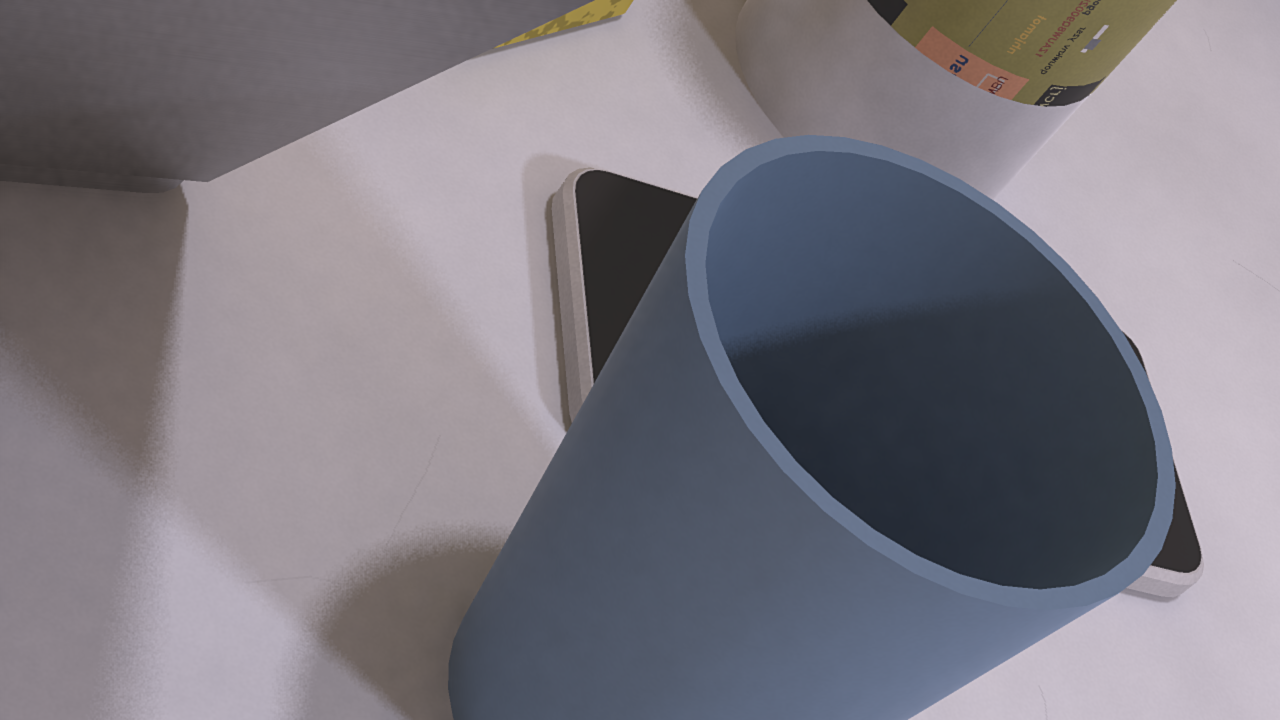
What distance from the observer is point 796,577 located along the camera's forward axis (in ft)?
0.864

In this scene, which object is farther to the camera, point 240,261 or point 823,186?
point 240,261

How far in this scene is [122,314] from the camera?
0.352 metres

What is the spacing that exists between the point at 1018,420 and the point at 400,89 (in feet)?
0.345

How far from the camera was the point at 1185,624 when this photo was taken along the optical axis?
0.439 meters

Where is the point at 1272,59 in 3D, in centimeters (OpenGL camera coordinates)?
(18.6, 8.8, -61.5)

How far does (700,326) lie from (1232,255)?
12.25 inches

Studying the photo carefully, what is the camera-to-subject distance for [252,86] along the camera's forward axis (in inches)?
11.93

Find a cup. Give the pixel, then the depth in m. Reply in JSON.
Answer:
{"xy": [878, 401], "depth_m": 0.332}

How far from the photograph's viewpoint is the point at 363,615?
339 millimetres

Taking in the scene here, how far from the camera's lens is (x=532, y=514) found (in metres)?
0.313

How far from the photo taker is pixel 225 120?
324 mm

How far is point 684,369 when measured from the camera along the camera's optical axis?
265 mm

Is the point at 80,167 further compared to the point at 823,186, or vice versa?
the point at 80,167

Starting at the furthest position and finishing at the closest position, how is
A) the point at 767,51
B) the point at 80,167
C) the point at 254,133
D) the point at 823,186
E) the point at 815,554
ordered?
1. the point at 767,51
2. the point at 80,167
3. the point at 254,133
4. the point at 823,186
5. the point at 815,554

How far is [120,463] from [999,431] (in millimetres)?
139

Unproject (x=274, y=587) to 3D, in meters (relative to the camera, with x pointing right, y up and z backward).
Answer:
(-0.058, -0.036, -0.334)

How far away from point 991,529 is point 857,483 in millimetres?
28
